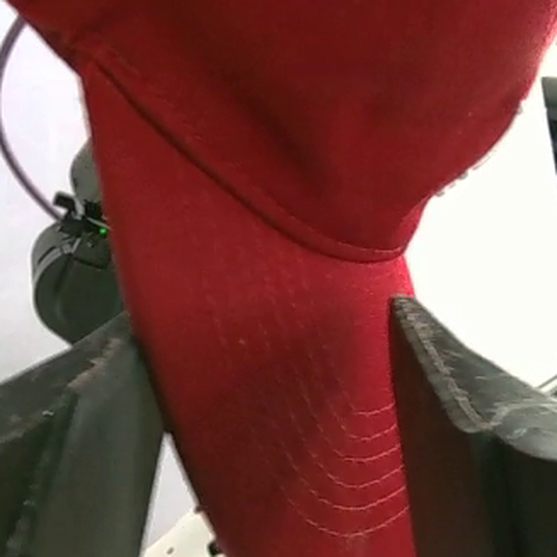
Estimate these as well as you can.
how far r the fingers from the brim at pixel x=263, y=333
Answer in a sentence.
The gap is 2.3 cm.
Which side of the fingers is the red fabric at pixel x=259, y=149 on, and how far over? Tell me briefly.
Should be 0.4 cm left.
How far forward must the end effector still travel before its fingertips draw even with the red fabric at pixel x=259, y=149? Answer in a sentence.
It's 1.2 cm.
